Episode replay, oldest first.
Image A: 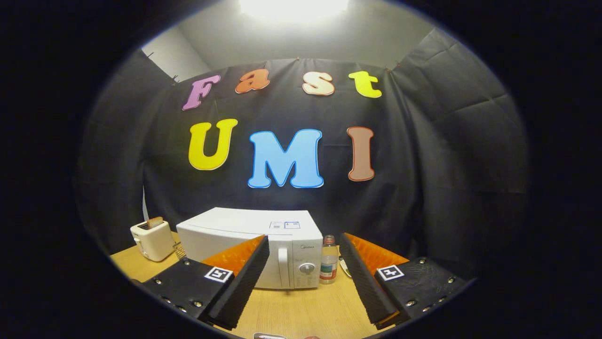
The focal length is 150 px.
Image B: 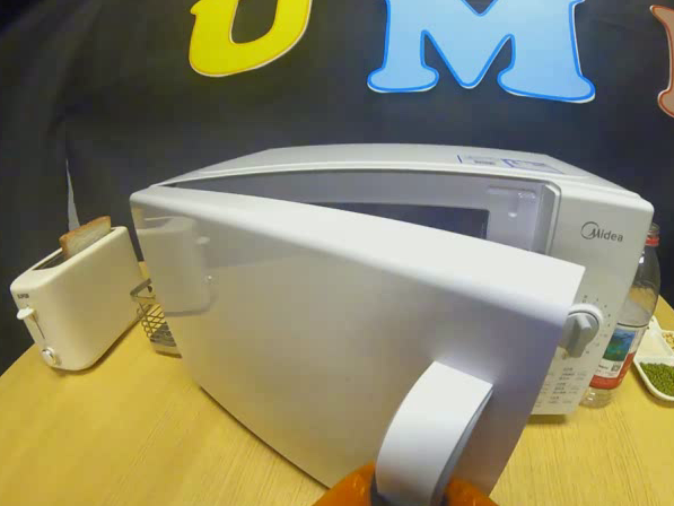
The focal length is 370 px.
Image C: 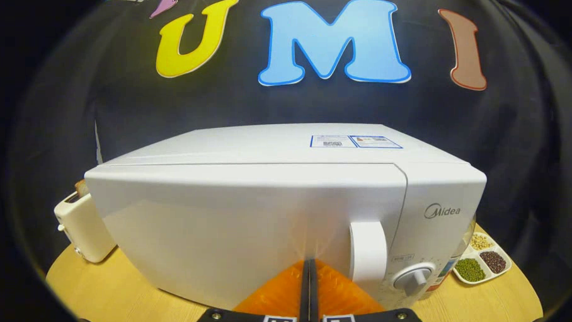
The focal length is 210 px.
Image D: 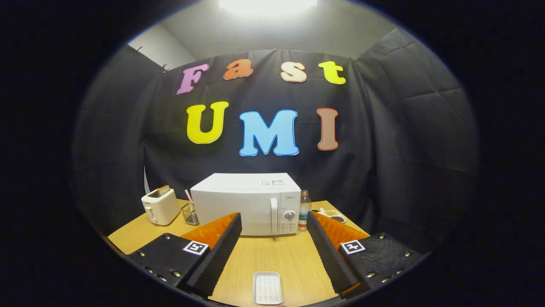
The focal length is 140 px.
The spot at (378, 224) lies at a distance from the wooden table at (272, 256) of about 71.0 cm.
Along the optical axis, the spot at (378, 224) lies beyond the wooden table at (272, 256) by 27.3 cm.
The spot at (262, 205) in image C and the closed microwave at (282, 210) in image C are 1.2 cm apart.
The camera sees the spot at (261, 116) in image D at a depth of 69.5 cm.
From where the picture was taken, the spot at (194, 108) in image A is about 72.0 cm away.
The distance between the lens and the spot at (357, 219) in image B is 14.3 cm.
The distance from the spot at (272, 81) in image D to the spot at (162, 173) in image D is 95.6 cm.
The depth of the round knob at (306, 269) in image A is 30.1 cm.
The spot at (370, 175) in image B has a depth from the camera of 23.8 cm.
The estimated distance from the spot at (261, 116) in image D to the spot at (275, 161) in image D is 27.9 cm.
